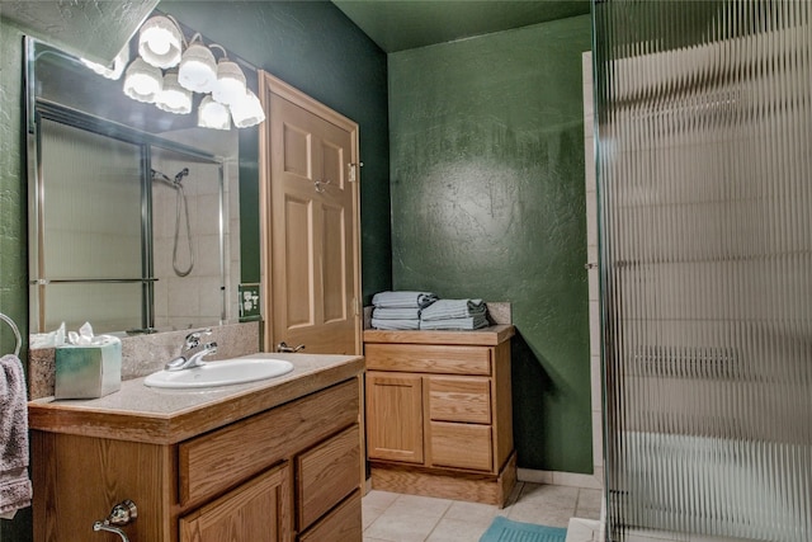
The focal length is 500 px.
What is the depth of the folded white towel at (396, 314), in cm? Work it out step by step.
Edges: (372, 314), (420, 313)
Actual span ≈ 27.1 cm
Span in pixels = sqrt((420 - 372)^2 + (314 - 313)^2) = 48 px
Distance = focal length * actual span / span in pixels = 500 * 27.1 / 48 = 282.3 cm
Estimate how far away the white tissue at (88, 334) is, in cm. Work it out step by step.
Edges: (67, 338), (119, 338)
Actual span ≈ 13.4 cm
Span in pixels = 119 - 67 = 52 px
Distance = focal length * actual span / span in pixels = 500 * 13.4 / 52 = 128.8 cm
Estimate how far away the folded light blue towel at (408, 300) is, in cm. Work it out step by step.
Edges: (371, 299), (437, 299)
Actual span ≈ 37.5 cm
Span in pixels = 437 - 371 = 66 px
Distance = focal length * actual span / span in pixels = 500 * 37.5 / 66 = 284.1 cm
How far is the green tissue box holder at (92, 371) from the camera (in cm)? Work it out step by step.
Edges: (54, 367), (122, 367)
Actual span ≈ 16.2 cm
Span in pixels = 122 - 54 = 68 px
Distance = focal length * actual span / span in pixels = 500 * 16.2 / 68 = 119.1 cm
